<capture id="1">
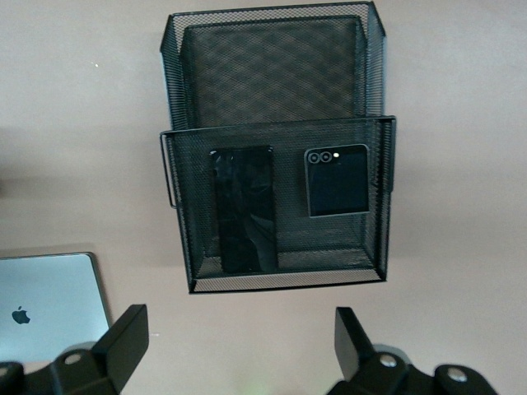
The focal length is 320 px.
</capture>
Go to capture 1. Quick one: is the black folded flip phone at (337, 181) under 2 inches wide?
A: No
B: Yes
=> A
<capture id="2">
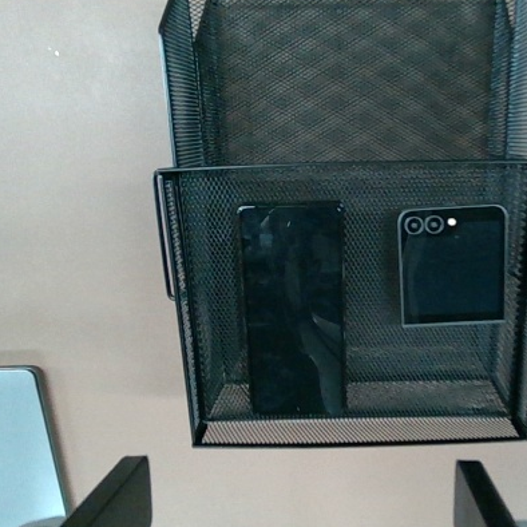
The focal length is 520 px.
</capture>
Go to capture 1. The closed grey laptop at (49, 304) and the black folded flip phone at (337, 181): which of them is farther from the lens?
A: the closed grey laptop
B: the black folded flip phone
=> A
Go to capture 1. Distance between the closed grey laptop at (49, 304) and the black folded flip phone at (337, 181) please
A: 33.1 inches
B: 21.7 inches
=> B
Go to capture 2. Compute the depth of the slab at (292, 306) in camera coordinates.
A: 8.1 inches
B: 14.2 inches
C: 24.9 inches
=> B
